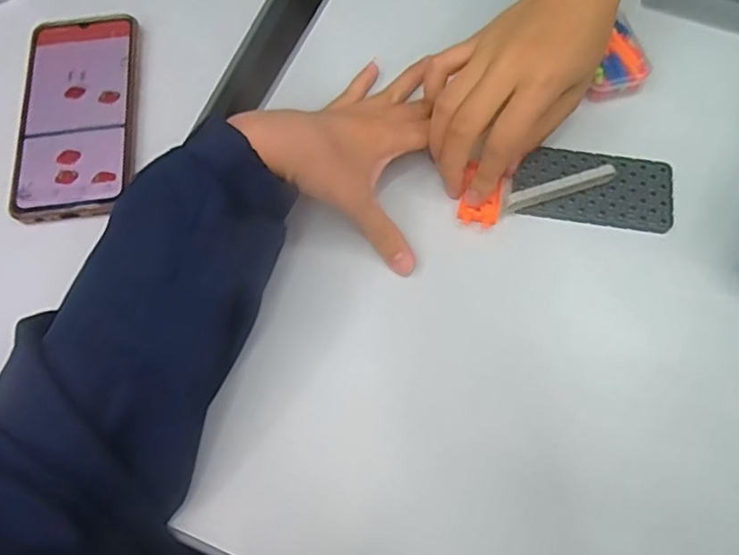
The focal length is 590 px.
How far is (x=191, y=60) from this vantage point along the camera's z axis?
0.596m

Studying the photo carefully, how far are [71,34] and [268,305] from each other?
0.263m

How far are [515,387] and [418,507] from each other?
0.287 ft

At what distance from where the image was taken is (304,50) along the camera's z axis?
1.437 feet

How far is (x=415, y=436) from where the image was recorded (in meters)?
0.341

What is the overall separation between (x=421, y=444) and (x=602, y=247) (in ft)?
0.538

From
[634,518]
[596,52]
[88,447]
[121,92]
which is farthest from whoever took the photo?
[121,92]

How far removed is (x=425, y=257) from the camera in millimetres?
367

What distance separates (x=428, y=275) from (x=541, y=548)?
6.44 inches

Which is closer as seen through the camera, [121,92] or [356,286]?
[356,286]

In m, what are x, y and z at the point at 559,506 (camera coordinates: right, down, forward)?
(0.104, 0.125, 0.323)

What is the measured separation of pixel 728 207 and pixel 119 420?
0.378m

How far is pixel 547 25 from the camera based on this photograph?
332 millimetres

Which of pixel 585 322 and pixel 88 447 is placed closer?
pixel 88 447

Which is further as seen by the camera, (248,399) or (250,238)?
(248,399)

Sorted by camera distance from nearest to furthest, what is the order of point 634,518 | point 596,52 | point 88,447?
point 88,447
point 634,518
point 596,52

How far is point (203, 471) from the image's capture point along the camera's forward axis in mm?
327

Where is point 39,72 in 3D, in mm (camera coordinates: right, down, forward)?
(-232, -145, 418)

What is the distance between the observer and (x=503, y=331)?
35.4 cm

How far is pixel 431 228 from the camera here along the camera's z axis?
1.222 ft

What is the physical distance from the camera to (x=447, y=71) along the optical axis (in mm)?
354

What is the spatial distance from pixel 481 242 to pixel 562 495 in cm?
15.3

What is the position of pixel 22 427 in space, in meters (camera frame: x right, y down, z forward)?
(-0.160, 0.069, 0.277)
